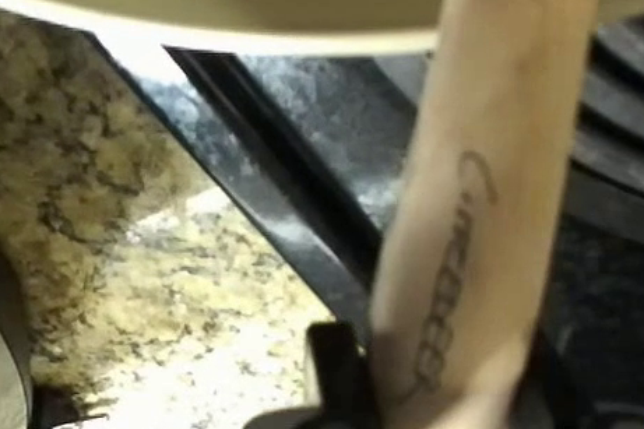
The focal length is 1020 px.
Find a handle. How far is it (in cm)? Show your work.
Position in the image: (472, 232)
Edges: (418, 121), (568, 154)
Size in pixels = √((568 - 418)² + (154 - 121)²) = 154 px
Actual size ≈ 1.9 cm
Distance from the camera = focal length × actual size / size in pixels = 1020 × 1.9 / 154 = 12.6 cm
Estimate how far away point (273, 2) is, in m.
0.144
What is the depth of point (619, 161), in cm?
20.7
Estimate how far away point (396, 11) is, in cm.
13.9
